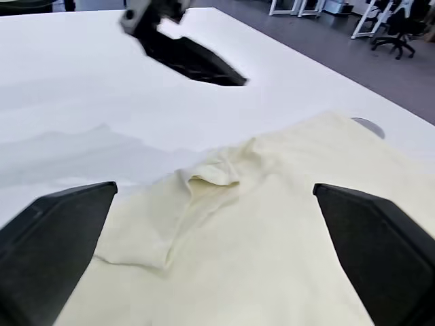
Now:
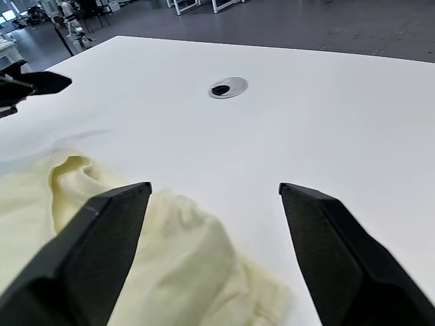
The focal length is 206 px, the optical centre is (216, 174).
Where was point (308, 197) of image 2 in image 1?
on the gripper
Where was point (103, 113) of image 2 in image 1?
[228, 98]
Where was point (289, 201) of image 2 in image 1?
on the gripper
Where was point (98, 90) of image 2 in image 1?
hidden
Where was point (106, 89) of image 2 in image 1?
hidden
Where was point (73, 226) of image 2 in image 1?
on the gripper
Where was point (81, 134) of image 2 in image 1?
[212, 114]
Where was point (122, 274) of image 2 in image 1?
on the gripper
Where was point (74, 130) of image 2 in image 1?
[201, 105]
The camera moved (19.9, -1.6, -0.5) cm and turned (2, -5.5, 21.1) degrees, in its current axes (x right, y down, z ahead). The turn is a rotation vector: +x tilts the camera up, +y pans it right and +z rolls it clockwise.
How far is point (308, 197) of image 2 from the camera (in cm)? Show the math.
Match in image 1: it moves with the camera, so can't triangulate
Estimated depth ≈ 7.5 cm
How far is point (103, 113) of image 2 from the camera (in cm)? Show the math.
Match in image 1: (228, 98)
Lens distortion: small
Corrected for the turn = (228, 98) rotated by (-2, 5.5, -21.1) degrees = (221, 103)
Shift in x = 221 - 103 = 118 px
Pixels from centre = 221 - 216 = 5 px
Depth = (focal length × move right - pixels from centre × move ahead) / shift = (206 × 19.9 - 5 × (-0.5)) / 118 = (4099.4 - (-2.5)) / 118 = 4101.9 / 118 = 34.8 cm
